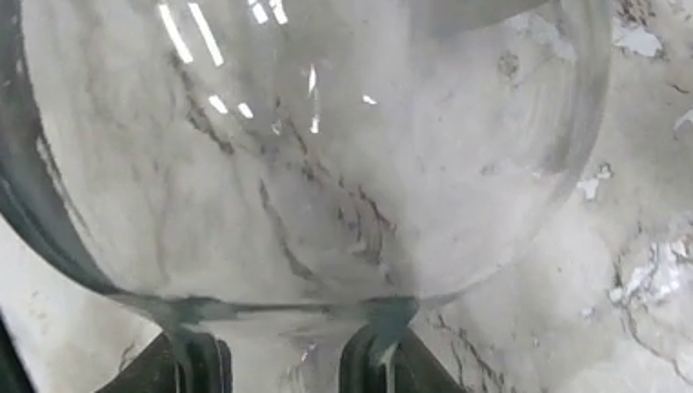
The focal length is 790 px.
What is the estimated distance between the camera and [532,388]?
18.4 cm

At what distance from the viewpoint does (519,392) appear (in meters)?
0.18

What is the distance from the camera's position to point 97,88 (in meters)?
0.19

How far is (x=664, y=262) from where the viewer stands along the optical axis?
0.18m

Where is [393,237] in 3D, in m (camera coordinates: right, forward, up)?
(0.011, 0.187, -0.010)

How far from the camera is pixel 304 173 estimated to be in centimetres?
18.8

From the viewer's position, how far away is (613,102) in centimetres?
17.5

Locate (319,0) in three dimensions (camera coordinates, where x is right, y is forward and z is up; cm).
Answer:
(-0.6, 18.1, 4.4)

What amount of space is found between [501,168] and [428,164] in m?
0.02

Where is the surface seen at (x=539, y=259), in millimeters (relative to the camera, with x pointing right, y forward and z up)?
(44, 181, -14)

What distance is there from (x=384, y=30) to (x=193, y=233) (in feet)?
0.22

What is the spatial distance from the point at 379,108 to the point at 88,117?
0.07 m

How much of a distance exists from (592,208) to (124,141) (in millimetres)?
112

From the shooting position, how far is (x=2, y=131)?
199 mm

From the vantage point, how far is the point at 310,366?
0.632 feet

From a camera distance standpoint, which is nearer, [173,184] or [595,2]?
[595,2]

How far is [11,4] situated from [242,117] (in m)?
0.07

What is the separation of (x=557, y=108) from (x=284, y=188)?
2.57 inches

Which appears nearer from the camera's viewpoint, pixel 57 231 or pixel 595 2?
pixel 595 2

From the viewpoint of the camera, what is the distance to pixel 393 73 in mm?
181
